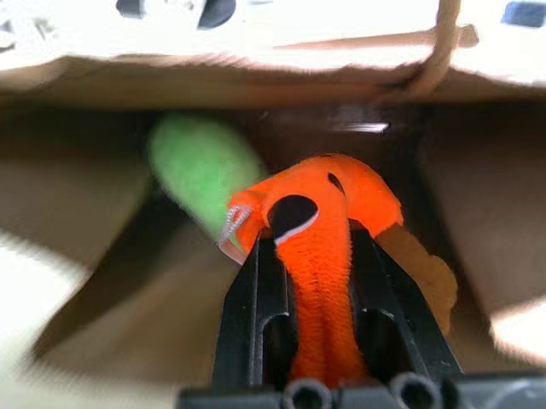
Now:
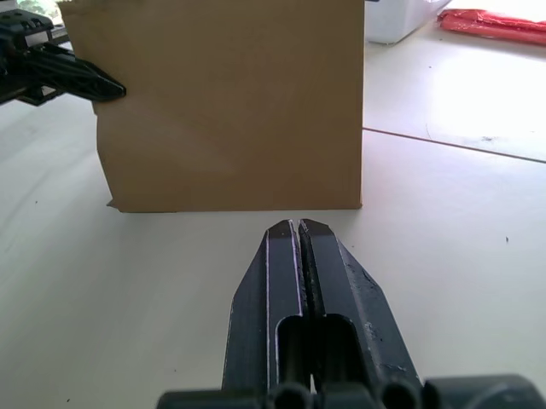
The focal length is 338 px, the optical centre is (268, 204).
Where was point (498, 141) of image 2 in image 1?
out of view
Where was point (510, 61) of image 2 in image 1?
out of view
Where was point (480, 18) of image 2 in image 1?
out of view
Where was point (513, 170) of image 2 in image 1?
out of view
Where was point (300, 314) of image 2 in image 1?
on the gripper
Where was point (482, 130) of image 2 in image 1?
out of view
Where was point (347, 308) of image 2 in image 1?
on the gripper
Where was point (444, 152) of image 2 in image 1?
out of view
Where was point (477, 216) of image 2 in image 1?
out of view
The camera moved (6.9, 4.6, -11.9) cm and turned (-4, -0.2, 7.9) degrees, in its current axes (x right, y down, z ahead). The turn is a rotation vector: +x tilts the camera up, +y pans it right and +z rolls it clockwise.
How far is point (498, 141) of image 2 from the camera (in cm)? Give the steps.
In image 1: out of view, so can't triangulate
Estimated depth ≈ 28.0 cm
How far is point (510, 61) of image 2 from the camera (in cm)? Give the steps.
In image 1: out of view, so can't triangulate
Estimated depth ≈ 36.7 cm
